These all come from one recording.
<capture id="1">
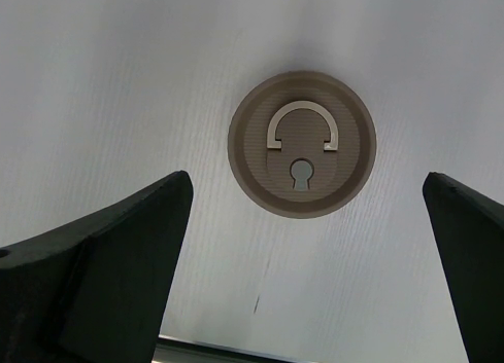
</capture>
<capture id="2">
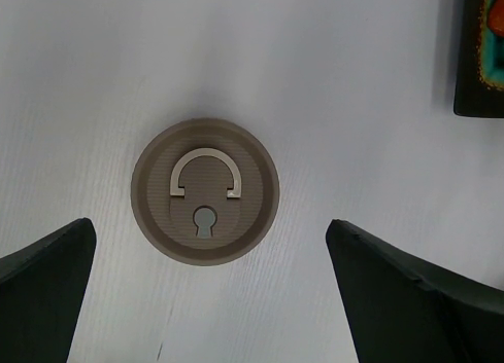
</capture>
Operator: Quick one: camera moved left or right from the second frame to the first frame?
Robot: Left
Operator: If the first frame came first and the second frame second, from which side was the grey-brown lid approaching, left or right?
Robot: Right
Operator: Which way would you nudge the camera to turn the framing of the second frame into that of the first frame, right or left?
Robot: Left
